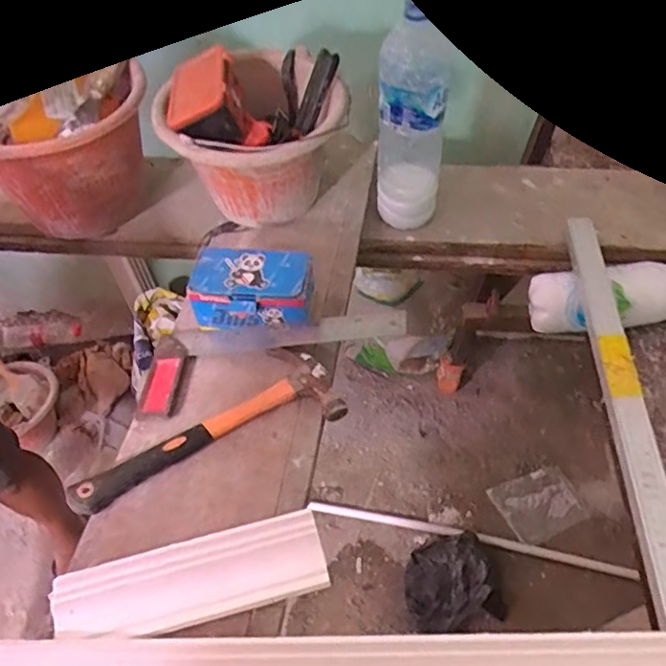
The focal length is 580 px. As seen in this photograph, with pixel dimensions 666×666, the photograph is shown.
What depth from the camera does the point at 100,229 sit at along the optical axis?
0.905 m

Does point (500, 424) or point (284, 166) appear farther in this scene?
point (500, 424)

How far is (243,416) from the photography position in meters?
0.630

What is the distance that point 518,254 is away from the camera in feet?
2.800

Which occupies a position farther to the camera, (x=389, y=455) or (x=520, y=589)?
(x=389, y=455)

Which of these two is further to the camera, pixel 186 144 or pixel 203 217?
pixel 203 217

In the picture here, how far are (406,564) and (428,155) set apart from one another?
36.08 inches

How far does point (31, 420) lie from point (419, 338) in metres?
1.013

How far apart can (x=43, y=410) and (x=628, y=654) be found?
1371 millimetres

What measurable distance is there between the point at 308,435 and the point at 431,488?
89.2 cm

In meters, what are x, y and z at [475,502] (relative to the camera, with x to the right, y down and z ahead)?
(0.343, 0.410, 1.399)

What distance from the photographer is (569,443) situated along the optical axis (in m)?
1.483

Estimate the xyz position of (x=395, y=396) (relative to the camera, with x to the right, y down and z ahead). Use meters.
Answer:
(0.172, 0.174, 1.586)

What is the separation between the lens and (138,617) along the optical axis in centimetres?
50.7

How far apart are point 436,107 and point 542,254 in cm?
28.0

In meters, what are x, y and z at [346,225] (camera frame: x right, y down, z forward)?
(0.020, -0.154, 0.831)

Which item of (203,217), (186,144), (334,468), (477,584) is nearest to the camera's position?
(186,144)

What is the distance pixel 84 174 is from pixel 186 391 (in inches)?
13.89

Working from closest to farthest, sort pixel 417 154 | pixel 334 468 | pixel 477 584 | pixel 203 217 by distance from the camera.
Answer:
pixel 417 154, pixel 203 217, pixel 477 584, pixel 334 468

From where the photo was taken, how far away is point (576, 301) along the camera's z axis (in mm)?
782

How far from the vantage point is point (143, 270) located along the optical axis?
1434mm

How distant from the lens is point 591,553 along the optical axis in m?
1.318

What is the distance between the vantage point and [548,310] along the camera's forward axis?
824 millimetres
